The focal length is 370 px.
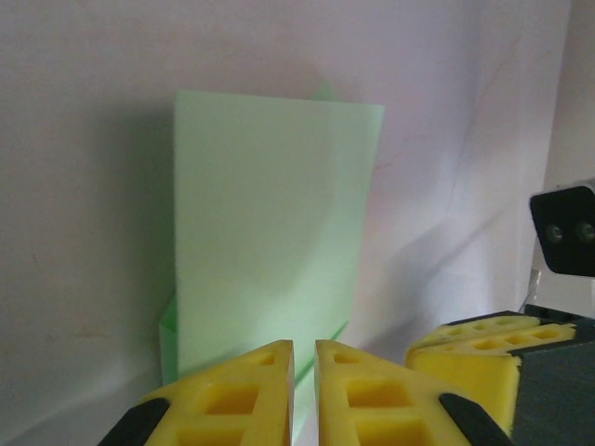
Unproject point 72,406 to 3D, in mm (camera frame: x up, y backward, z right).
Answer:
(-45, -88, -54)

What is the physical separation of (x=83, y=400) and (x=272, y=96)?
9.8cm

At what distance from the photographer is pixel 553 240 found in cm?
17.6

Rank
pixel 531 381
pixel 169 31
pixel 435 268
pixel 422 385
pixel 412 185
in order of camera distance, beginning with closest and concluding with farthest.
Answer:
pixel 422 385 < pixel 169 31 < pixel 531 381 < pixel 412 185 < pixel 435 268

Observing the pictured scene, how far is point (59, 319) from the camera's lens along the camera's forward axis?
0.268ft

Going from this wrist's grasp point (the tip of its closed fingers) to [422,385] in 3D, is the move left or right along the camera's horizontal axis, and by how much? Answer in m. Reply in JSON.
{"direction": "right", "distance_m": 0.022}

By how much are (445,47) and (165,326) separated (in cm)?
19.4

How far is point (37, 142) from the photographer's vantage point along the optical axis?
7.3 cm

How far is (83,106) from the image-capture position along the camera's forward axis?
0.254 ft

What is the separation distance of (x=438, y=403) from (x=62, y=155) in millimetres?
87

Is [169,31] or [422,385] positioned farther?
[169,31]

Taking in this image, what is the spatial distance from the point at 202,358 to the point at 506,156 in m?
0.317

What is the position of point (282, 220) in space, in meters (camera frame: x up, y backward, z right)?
(0.001, -0.122, -0.005)

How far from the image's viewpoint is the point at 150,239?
0.094m

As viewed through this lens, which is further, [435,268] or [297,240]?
[435,268]

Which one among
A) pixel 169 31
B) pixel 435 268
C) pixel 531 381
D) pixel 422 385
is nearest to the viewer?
pixel 422 385

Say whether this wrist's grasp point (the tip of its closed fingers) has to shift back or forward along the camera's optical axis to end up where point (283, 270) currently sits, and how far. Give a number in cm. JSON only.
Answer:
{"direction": "forward", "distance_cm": 3.3}

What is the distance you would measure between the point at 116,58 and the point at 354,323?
14.7 centimetres

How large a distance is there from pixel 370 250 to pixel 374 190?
0.029 metres

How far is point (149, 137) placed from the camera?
89 mm

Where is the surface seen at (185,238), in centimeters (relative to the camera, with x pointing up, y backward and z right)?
(-0.4, -9.4, -2.9)

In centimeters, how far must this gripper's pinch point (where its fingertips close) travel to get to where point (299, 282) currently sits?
4.4

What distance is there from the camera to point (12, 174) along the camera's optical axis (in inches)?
2.79

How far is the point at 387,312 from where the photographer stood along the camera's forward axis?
203 millimetres

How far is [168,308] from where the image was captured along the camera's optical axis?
0.102 m

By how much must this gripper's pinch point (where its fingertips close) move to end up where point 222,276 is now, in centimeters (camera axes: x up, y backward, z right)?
(1.9, -1.2, -2.3)
